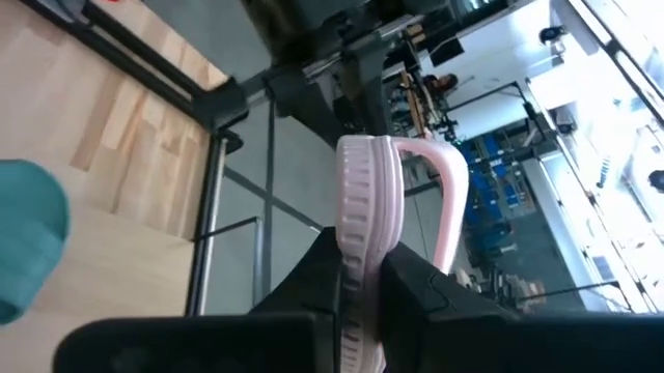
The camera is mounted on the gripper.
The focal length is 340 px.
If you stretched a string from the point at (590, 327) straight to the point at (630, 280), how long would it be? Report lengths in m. The 3D distance between the point at (590, 327) and the point at (630, 280) comes to 5.259 m.
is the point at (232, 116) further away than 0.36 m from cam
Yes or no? no
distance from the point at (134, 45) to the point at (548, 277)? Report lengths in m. From the point at (134, 45) to the point at (548, 277) it is 4.941 m.
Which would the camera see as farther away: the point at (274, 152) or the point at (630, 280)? Of the point at (274, 152) and the point at (630, 280), the one with the larger depth is the point at (630, 280).
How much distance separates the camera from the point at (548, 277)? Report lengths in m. The picture puts the point at (548, 277) at a depth of 4.185 m.
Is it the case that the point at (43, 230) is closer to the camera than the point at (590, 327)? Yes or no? no
